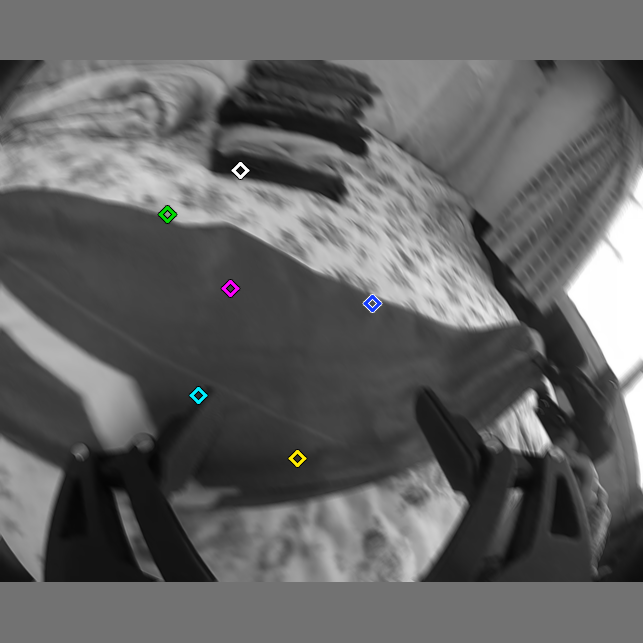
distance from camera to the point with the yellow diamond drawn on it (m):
0.119
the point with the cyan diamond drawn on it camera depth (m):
0.114
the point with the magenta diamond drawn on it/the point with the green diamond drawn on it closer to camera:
point with the magenta diamond drawn on it
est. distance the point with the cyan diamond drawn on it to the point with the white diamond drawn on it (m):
0.340
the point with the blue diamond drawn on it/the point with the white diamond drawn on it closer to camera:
point with the blue diamond drawn on it
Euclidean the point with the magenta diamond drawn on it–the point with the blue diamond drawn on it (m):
0.127
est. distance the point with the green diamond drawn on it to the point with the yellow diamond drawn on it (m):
0.232
